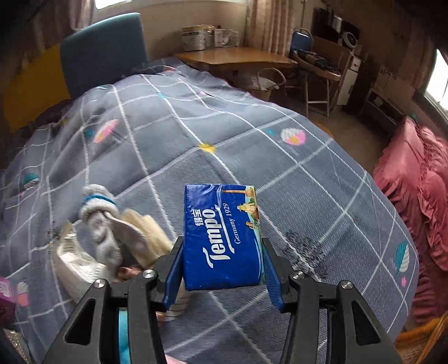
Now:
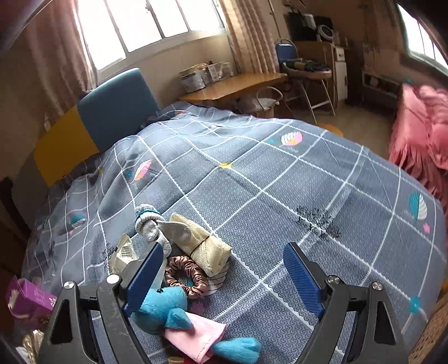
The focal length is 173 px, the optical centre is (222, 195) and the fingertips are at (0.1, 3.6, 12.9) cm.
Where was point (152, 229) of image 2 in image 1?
[100, 226]
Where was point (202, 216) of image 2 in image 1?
[166, 214]
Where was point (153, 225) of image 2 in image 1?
[101, 221]
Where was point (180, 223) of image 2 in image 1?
[135, 227]
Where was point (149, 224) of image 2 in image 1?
[96, 217]
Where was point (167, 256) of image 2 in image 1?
[114, 267]
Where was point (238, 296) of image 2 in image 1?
[200, 329]
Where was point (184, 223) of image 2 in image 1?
[139, 229]
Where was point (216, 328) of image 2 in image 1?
out of view
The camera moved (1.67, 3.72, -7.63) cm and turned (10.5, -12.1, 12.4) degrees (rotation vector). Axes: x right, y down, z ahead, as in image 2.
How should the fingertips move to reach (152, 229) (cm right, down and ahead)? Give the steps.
Match in image 1: (100, 226)
Lens distortion: too large to triangulate
Estimated depth ≈ 24.3 cm
Right of the camera ≈ -10.6 cm
Down from the camera ≈ 5.2 cm
From the fingertips = (right, down, depth) - fingertips = (-10.6, 5.2, 24.3) - (0.1, 3.6, 12.9) = (-10.7, 1.6, 11.4) cm
Between the fingers? no
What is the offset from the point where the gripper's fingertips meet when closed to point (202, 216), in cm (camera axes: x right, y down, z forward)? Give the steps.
Match in image 1: (166, 214)
Lens distortion: small
Without the rotation = (166, 214) rotated by (-10.5, 12.1, -12.4) degrees = (211, 253)
Parallax in y = 253 - 216 = 37 px
Pixels from centre = 253 - 195 = 58 px
Depth = (focal length × move down - pixels from centre × move ahead) / parallax = (173 × 3.72 - 58 × (-7.63)) / 37 = (643.56 - (-442.54)) / 37 = 1086.1 / 37 = 29.4 cm
Right of the camera = (x - centre x) × depth / focal length = (202 - 222) × 29.4 / 173 = -3.4 cm
Down from the camera = (y - centre y) × depth / focal length = (216 - 195) × 29.4 / 173 = 3.6 cm
From the fingertips = (right, down, depth) - fingertips = (-3.4, 3.6, 29.4) - (0.1, 3.6, 12.9) = (-3.5, 0.0, 16.5) cm
Between the fingers? no
